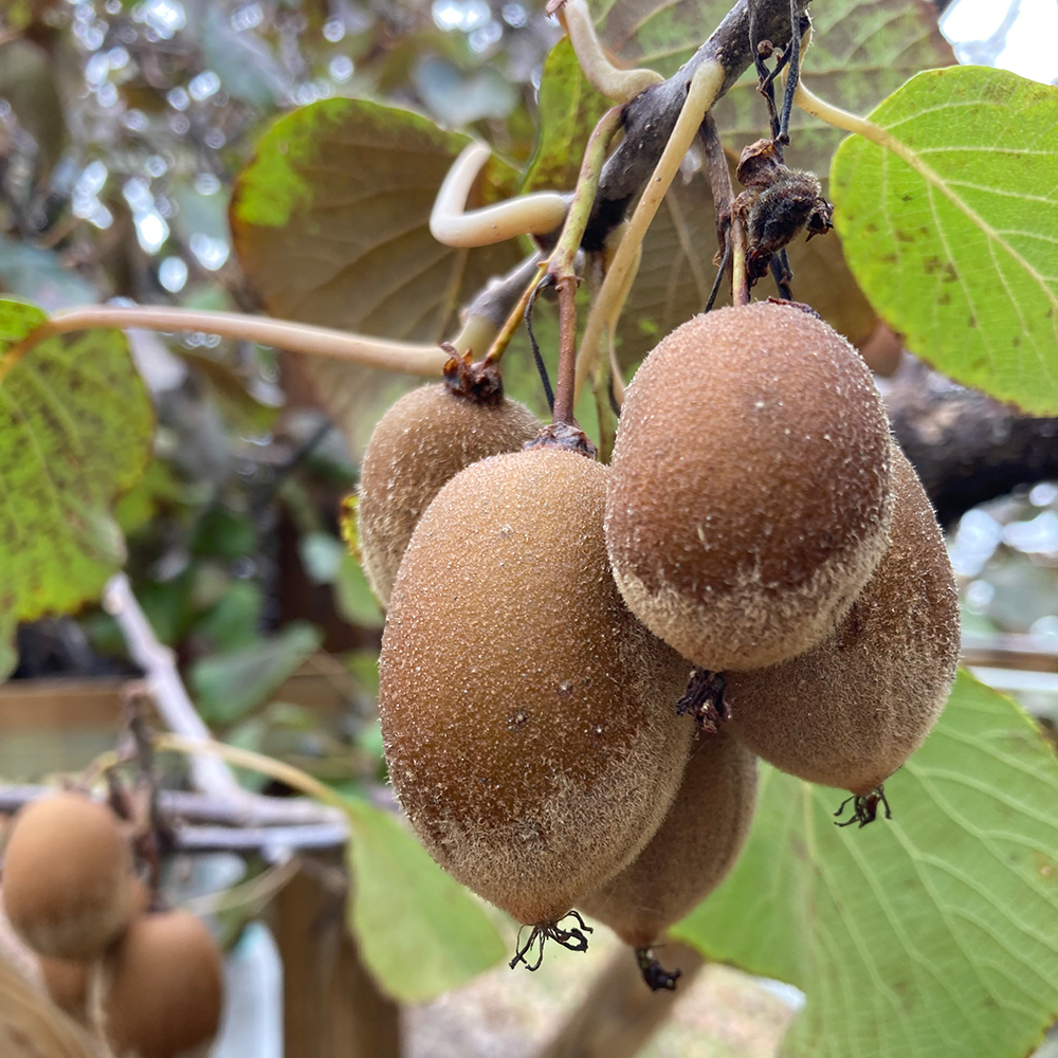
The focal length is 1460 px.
For the hanging kiwi fruit at (x=528, y=691) versus the green leaf at (x=361, y=235), closer to the camera is the hanging kiwi fruit.
The real width of the hanging kiwi fruit at (x=528, y=691) is roughly 1.5 inches.
The actual distance between the hanging kiwi fruit at (x=528, y=691) and the out-of-focus branch at (x=166, y=688) is close to 13.4 inches.
The true length of the hanging kiwi fruit at (x=528, y=691), not its pixel size, is 2.4 inches.
